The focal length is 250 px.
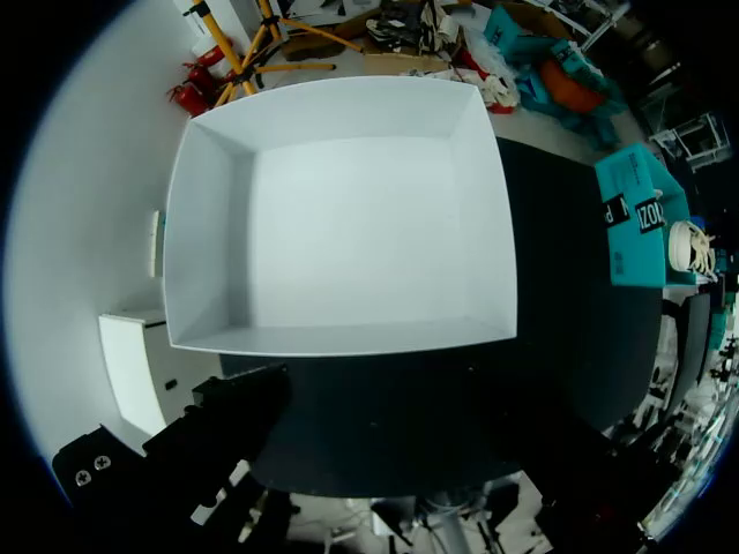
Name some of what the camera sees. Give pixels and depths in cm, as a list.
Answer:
- white box [336,221]: 34.3 cm

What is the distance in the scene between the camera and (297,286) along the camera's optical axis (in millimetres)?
344

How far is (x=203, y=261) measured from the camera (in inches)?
11.10

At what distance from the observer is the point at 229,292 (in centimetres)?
34.4

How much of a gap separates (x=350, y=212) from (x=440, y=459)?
0.452 metres

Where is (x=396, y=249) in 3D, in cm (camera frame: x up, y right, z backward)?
(4.7, 3.0, -34.4)

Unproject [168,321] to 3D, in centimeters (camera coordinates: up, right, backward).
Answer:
(-4.4, -23.8, -20.2)

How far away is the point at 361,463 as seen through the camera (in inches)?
13.71

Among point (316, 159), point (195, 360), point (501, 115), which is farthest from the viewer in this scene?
point (501, 115)

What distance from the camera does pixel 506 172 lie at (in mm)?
346

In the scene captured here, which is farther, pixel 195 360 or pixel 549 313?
pixel 195 360

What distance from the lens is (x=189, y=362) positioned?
0.628 meters

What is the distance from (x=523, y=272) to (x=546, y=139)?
1627mm

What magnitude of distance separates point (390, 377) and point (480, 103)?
1.278 ft

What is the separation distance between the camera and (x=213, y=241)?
0.303 metres

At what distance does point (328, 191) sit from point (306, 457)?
0.458 m

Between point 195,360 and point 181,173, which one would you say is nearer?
point 181,173

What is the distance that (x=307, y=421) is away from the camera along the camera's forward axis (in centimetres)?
34.7
